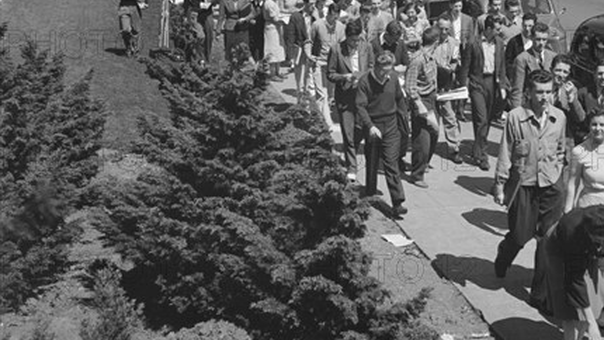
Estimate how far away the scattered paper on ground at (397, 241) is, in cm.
895.7
